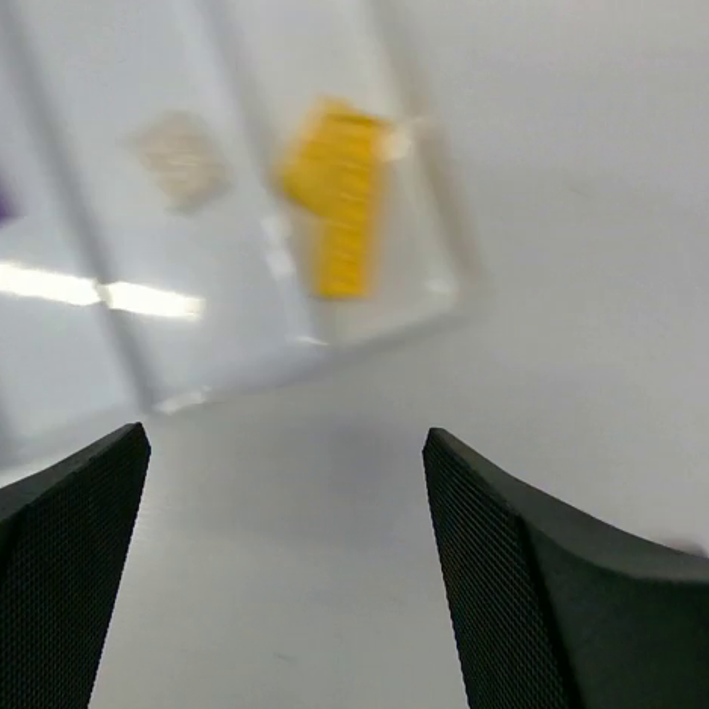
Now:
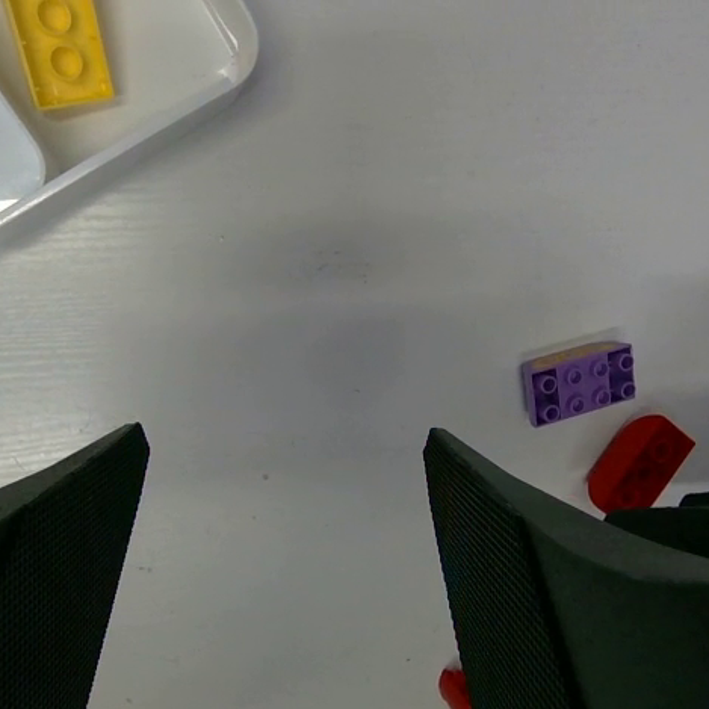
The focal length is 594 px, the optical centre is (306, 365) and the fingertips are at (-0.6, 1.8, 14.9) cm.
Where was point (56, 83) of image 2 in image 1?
[337, 282]
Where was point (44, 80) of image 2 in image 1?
[330, 278]
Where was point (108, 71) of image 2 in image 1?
[362, 276]
